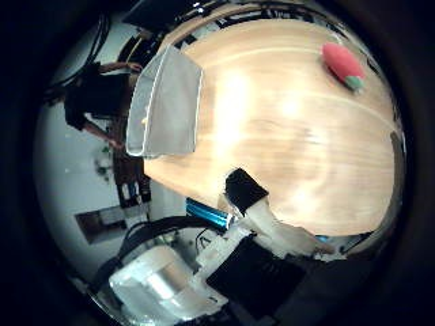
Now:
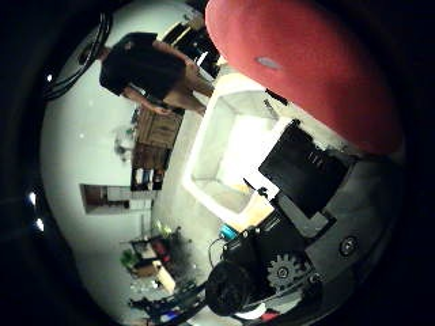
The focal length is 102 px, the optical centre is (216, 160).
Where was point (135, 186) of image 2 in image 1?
[124, 203]
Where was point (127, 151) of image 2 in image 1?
[107, 170]
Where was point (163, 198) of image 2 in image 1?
[156, 209]
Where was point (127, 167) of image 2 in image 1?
[111, 186]
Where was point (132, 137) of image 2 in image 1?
[109, 155]
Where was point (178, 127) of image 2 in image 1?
hidden
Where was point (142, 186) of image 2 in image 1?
[131, 201]
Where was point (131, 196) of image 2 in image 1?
[124, 214]
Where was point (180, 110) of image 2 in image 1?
hidden
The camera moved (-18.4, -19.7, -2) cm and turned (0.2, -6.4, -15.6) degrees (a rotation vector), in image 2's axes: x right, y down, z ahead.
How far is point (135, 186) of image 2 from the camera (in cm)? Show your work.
In image 1: (124, 203)
Lens distortion: too large to triangulate
Depth ≈ 200.1 cm
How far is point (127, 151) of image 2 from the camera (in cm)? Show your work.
In image 1: (107, 170)
Lens distortion: too large to triangulate
Depth ≈ 173.6 cm
